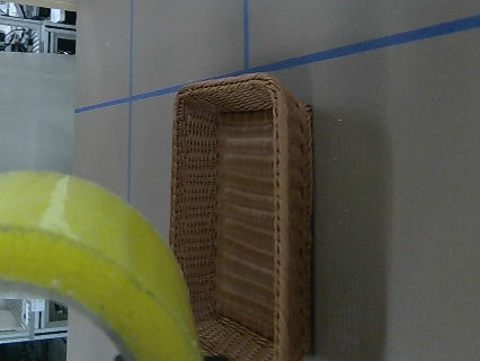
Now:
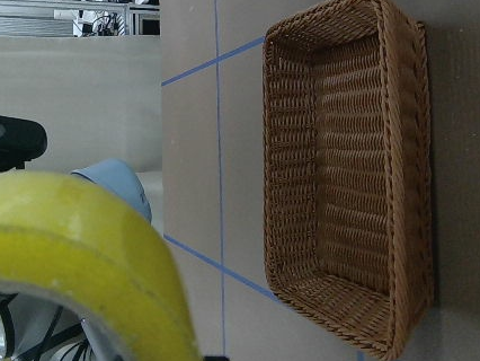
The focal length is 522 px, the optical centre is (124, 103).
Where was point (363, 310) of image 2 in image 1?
[251, 355]
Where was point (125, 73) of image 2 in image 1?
[37, 91]
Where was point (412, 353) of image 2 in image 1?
out of view
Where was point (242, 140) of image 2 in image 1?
[150, 179]
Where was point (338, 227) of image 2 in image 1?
[233, 274]
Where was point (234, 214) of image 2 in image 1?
hidden
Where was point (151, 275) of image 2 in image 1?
on the gripper
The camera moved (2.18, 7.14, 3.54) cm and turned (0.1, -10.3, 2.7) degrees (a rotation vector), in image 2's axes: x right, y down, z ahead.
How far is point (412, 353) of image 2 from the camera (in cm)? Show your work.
Match in image 1: out of view, so can't triangulate
Depth: about 50.7 cm
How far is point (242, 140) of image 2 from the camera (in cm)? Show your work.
Match in image 1: (150, 179)
Lens distortion: small
Corrected for the turn = (150, 179) rotated by (-0.1, 10.3, -2.7) degrees = (250, 178)
Disparity in y = 178 - 140 = 38 px
Pixels from centre = 178 - 103 = 75 px
Depth = (focal length * move down - pixels from centre * move ahead) / disparity = (522 * 7.14 - 75 * 3.54) / 38 = (3727.08 - 265.5) / 38 = 3461.58 / 38 = 91.1 cm
